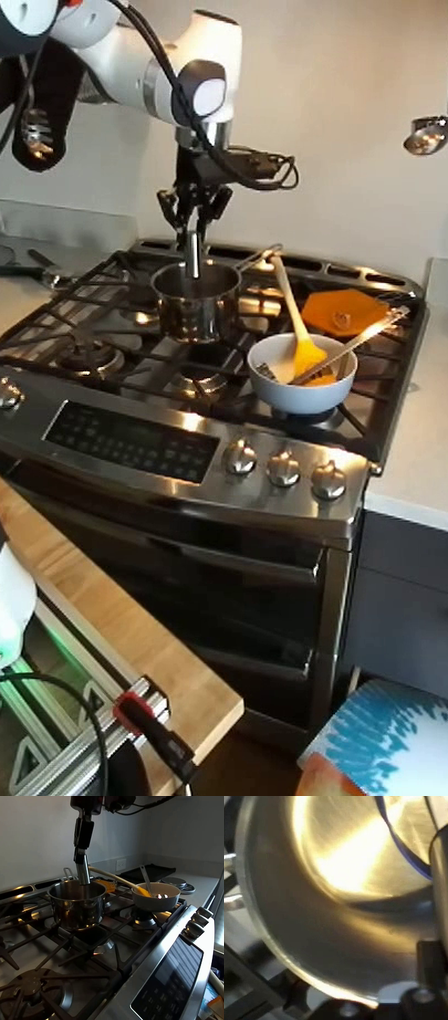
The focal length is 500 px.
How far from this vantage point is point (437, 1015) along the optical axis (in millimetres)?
115

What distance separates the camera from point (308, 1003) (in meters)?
0.450

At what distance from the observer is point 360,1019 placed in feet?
0.377

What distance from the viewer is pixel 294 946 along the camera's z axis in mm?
255

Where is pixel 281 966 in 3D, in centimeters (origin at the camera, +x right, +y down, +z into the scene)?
(-4.6, 5.1, 44.4)

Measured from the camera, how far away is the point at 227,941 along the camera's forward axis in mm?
424

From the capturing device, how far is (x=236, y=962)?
41.4 cm

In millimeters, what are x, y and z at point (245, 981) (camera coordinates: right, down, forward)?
(-73, 61, 426)

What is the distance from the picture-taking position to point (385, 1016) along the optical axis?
0.125m

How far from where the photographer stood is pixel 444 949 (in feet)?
0.523

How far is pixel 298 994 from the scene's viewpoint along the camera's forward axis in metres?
0.450
